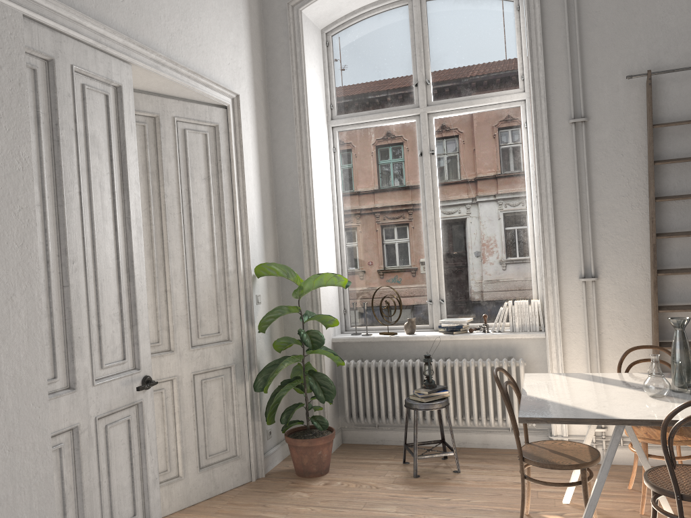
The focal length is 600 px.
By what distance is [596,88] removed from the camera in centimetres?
434

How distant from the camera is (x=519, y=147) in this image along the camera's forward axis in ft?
16.4

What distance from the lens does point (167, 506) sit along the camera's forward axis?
3.95 meters

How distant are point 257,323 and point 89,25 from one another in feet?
7.99

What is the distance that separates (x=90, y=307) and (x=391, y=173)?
10.0 feet

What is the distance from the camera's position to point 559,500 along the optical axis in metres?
3.80

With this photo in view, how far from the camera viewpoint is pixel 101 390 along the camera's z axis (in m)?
3.06

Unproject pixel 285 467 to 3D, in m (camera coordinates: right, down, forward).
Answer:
(-0.47, 1.62, 4.75)

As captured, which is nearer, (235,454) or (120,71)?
(120,71)

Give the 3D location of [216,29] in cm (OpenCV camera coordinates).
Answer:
(-94, -172, 439)

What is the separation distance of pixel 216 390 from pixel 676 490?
291 centimetres

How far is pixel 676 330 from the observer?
3327mm

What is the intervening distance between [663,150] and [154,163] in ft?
11.6

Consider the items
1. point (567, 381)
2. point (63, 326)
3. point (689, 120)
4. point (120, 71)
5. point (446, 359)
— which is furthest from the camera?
point (446, 359)

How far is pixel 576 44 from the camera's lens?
437 cm

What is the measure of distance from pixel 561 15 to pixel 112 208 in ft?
11.3

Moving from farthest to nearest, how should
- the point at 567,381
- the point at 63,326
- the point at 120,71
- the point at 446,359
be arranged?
1. the point at 446,359
2. the point at 567,381
3. the point at 120,71
4. the point at 63,326

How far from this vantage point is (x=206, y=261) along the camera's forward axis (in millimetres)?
4304

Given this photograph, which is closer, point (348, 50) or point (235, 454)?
point (235, 454)

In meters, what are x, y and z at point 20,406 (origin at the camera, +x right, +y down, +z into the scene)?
(-1.39, 0.61, 2.57)

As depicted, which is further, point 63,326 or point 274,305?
point 274,305

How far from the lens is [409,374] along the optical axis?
4.91 metres

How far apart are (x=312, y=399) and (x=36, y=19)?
10.1ft
